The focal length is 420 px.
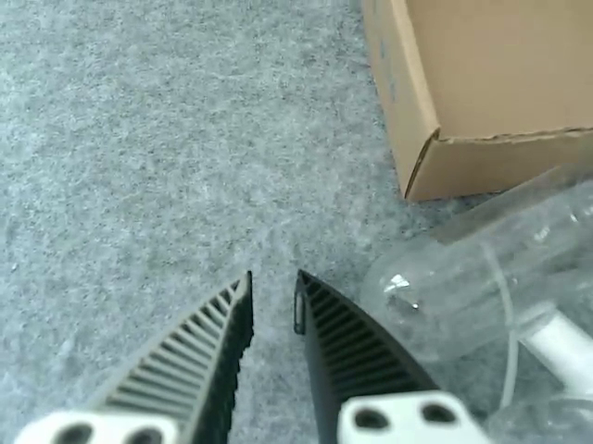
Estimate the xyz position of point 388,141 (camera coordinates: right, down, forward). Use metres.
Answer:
(0.046, -0.041, 0.201)

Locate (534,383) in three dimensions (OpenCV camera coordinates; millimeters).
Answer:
(92, 59, 160)

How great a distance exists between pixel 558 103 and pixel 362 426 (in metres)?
0.196

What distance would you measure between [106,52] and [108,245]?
11.7 cm

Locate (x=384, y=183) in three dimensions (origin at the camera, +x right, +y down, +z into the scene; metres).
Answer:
(0.043, -0.021, 0.196)

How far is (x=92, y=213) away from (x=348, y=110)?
0.137m

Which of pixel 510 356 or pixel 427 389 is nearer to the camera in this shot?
pixel 427 389

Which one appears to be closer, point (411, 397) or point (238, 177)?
point (411, 397)

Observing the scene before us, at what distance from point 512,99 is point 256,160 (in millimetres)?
129

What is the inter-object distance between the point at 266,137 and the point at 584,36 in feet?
0.550

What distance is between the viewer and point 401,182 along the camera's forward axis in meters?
0.187

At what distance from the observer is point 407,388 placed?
87mm

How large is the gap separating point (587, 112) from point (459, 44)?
70 millimetres

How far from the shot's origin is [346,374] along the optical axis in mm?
93

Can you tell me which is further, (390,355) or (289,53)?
(289,53)

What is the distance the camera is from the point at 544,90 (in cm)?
20.6

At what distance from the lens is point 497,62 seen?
21.3 cm

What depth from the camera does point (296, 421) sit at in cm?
16.7

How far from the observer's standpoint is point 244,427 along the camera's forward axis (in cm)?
16.8

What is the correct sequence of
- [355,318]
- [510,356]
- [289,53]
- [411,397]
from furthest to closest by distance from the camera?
[289,53]
[510,356]
[355,318]
[411,397]

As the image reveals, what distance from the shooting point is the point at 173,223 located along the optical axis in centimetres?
19.9

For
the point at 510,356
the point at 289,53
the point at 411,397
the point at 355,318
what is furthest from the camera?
the point at 289,53

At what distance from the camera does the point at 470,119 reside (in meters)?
0.204
